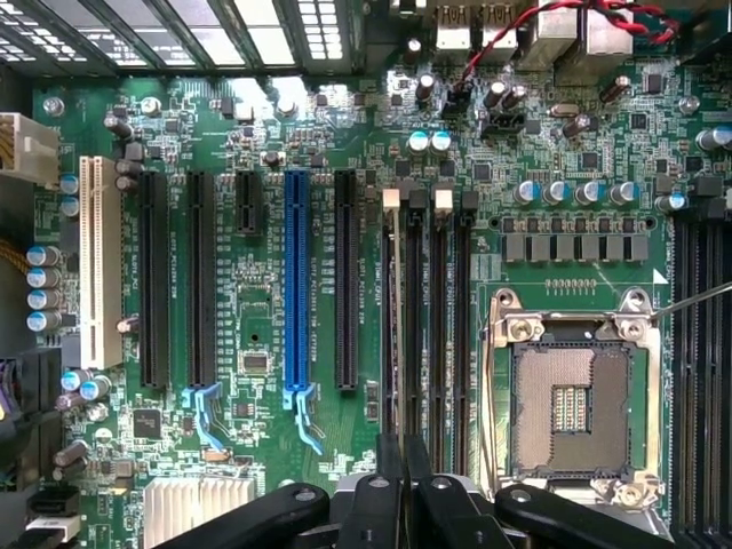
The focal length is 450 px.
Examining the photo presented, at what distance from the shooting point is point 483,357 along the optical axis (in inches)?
7.53

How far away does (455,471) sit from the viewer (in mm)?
191

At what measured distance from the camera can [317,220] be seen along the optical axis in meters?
0.193

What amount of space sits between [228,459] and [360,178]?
134 mm

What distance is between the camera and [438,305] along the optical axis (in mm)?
191

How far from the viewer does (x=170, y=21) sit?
152 mm

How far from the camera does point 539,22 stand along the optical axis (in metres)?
0.163

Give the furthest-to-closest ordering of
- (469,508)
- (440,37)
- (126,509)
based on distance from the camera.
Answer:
(126,509)
(440,37)
(469,508)

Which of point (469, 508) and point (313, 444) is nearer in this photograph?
point (469, 508)

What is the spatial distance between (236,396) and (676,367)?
0.624ft

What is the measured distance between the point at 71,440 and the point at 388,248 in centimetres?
16.2

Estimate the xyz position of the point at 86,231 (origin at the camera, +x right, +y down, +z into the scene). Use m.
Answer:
(-0.112, -0.019, 0.179)

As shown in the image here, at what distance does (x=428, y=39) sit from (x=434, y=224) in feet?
0.254

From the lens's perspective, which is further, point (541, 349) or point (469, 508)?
point (541, 349)

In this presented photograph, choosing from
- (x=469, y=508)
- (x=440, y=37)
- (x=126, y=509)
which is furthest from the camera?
(x=126, y=509)

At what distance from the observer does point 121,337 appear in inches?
7.53

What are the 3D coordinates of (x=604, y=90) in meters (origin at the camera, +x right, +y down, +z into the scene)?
(0.101, -0.079, 0.187)

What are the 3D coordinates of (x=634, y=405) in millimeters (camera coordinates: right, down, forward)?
(116, 54, 192)

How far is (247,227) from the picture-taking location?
0.605 feet

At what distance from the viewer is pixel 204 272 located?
19.0cm

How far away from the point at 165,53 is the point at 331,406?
0.523 ft

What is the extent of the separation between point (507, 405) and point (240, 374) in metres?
0.115

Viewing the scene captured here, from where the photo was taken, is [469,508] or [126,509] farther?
[126,509]
